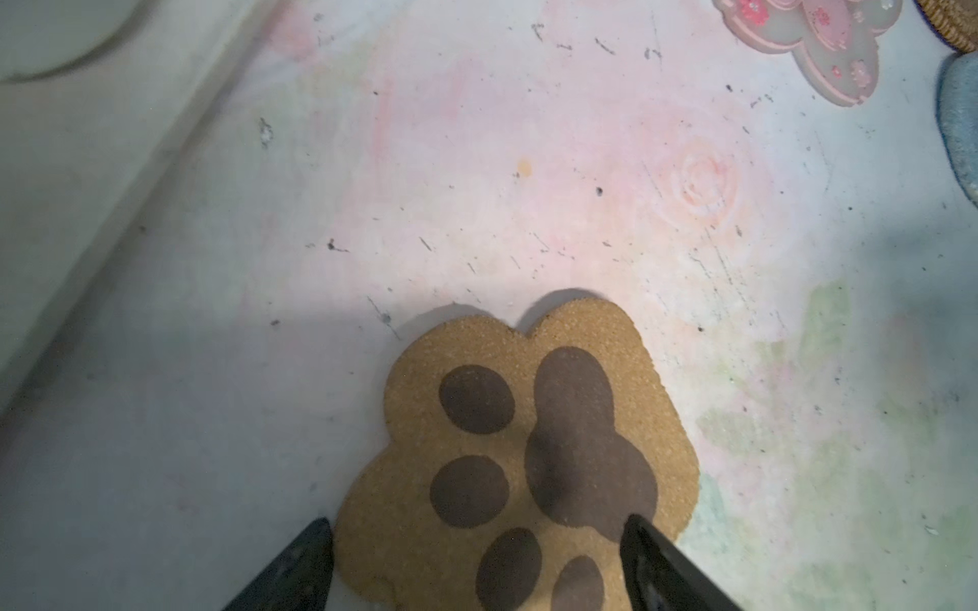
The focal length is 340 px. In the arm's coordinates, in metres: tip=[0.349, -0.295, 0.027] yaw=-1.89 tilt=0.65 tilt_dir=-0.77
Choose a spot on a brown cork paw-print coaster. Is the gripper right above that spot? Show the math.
Brown cork paw-print coaster: at (529, 454)
Going straight down, the gripper lands at: (471, 511)
Error right in the picture ≈ 0.019 m
Error up in the picture ≈ 0.014 m
Picture right, in the arm's axes = (cos(yaw), sin(yaw)) = (cos(-1.89), sin(-1.89)) = (-0.314, -0.949)
Picture up, in the arm's axes = (-sin(yaw), cos(yaw)) = (0.949, -0.314)
Move = error right × picture right + error up × picture up = 0.019 × (-0.314, -0.949) + 0.014 × (0.949, -0.314) = (0.007, -0.022) m
Goal = tip + move = (0.349, -0.295) + (0.007, -0.022) = (0.356, -0.317) m
Distance to move = √(0.007² + (-0.022)²) = 0.023 m
Lined up (within 0.02 m)? 0.023 ≥ 0.02, so no
